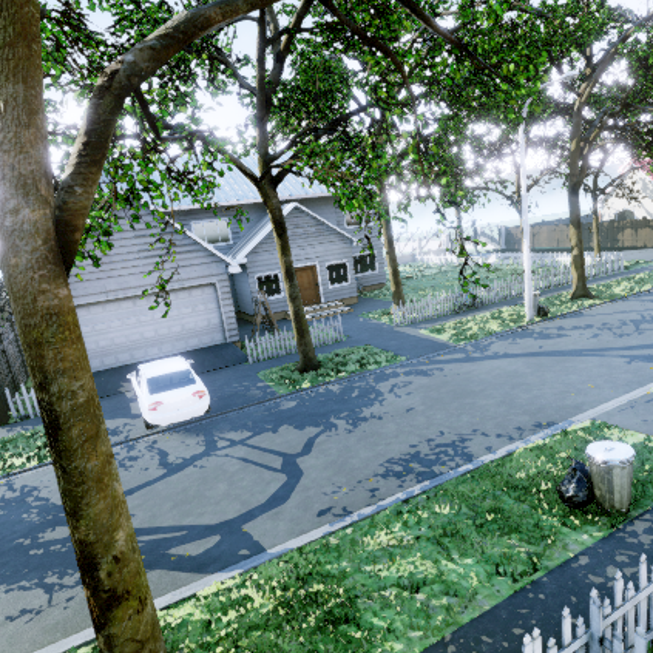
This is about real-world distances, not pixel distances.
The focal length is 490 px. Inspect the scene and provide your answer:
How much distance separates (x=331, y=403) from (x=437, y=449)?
4.27 meters

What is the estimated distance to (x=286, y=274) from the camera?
636 inches

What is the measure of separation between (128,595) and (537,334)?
52.8 feet

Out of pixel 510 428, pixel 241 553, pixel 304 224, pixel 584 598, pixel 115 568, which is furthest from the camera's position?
pixel 304 224

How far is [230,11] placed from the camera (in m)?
5.01

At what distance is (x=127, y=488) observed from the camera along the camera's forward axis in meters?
10.7

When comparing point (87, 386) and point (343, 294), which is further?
point (343, 294)

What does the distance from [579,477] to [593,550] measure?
1.22 m

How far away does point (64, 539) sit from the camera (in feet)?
29.9

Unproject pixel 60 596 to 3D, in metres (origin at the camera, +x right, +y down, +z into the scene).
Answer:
(-3.88, 4.01, 7.59)

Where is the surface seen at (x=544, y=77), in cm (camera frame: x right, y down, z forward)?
(349, -394, 768)

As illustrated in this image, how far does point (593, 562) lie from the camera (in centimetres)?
611

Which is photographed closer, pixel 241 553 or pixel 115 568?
pixel 115 568

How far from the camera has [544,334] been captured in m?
17.4

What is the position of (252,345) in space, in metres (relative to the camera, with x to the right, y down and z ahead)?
(-2.68, 0.73, 18.82)

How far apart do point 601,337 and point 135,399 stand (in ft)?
51.2

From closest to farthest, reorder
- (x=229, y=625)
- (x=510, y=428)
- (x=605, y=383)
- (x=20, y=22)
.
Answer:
(x=20, y=22), (x=229, y=625), (x=510, y=428), (x=605, y=383)

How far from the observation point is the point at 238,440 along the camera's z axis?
1222 centimetres

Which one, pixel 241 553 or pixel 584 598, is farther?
pixel 241 553

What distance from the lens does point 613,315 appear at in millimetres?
18524

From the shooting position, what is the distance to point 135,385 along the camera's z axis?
14.9 m

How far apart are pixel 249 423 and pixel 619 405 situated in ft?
30.0

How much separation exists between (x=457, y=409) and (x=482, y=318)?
32.2 ft
